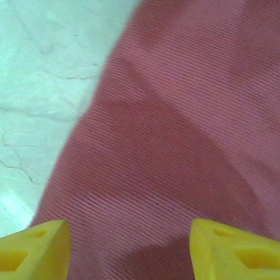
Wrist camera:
Looking at this photo, what's the depth of the spot at column 95, row 184?
Answer: 5.0 in.
Tell me how far into the scene the spot at column 19, row 195 sits, measured from the camera.
Answer: 6.2 in.
What distance is there between the cloth @ column 216, row 106 and the spot at column 244, row 122?
Answer: 0.6 in.
Give me the range from the camera to the spot at column 244, row 122.
Answer: 5.2 in.
